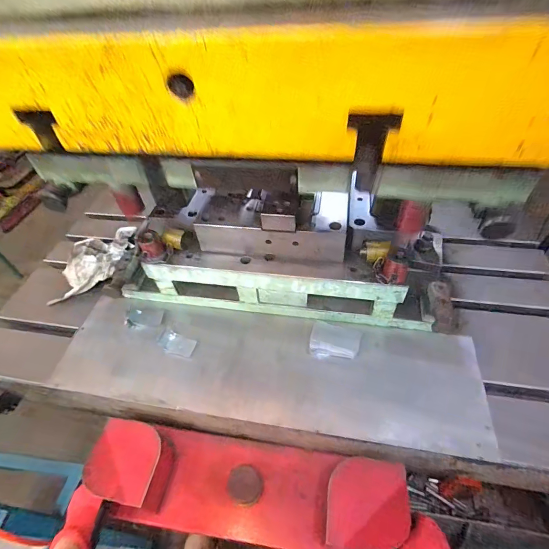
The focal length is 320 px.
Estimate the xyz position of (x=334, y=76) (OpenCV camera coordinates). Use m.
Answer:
(0.042, -0.140, 0.229)

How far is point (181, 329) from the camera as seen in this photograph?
26.82 inches

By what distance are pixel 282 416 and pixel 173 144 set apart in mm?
483

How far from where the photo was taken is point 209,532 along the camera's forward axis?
21.68 inches

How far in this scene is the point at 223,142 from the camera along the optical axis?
28.2 centimetres

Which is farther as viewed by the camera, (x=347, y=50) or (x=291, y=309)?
(x=291, y=309)

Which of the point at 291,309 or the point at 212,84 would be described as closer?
the point at 212,84

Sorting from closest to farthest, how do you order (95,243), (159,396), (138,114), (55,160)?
1. (138,114)
2. (55,160)
3. (159,396)
4. (95,243)

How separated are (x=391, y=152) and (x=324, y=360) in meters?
0.454

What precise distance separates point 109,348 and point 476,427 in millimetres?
702

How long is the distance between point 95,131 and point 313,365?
509 mm

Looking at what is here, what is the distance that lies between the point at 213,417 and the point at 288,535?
229mm

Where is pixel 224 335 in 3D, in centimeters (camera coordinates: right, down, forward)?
(-10.1, 12.2, 65.1)

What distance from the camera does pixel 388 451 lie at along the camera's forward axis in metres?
0.538

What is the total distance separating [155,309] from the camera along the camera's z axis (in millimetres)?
716

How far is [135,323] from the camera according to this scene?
2.304 ft

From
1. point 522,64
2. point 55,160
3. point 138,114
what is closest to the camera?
point 522,64

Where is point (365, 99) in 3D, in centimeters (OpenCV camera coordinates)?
(6.6, -12.8, 23.6)

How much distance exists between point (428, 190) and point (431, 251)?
33.5 centimetres

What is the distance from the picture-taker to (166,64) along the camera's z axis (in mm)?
238

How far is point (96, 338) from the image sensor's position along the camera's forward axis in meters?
0.691

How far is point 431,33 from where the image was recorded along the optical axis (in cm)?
20.4

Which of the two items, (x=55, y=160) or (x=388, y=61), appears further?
(x=55, y=160)
